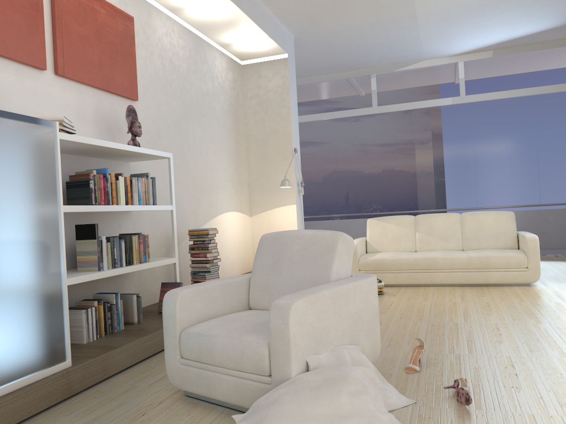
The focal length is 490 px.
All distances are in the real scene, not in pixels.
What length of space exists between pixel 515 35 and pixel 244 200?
5.03 m

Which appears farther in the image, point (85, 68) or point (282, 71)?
point (282, 71)

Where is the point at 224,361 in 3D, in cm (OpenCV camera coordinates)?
(-29, 74, 242)

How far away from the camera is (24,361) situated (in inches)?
98.0

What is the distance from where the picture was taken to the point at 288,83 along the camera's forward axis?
274 inches

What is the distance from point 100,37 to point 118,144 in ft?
3.79

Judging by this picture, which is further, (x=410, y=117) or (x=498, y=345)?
(x=410, y=117)

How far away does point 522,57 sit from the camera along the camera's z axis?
8681 millimetres

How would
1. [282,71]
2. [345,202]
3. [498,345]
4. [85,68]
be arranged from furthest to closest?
1. [345,202]
2. [282,71]
3. [85,68]
4. [498,345]

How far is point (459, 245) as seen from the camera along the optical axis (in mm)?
6239

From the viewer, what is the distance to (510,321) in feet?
12.9

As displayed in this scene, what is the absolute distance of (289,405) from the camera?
6.60 feet

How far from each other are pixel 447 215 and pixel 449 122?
116 inches

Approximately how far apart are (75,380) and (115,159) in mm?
2069

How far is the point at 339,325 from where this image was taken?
2476 mm

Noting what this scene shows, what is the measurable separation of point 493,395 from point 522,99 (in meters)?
7.21

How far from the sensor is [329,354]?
2.38 m

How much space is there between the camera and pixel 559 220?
8184mm

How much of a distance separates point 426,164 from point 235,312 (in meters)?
6.70

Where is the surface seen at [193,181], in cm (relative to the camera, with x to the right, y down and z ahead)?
(-103, -35, 562)

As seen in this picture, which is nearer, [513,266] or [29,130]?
[29,130]

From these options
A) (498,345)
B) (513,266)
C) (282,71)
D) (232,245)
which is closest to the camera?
(498,345)

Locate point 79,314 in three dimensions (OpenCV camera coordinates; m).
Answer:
(-1.37, 0.70, 3.31)
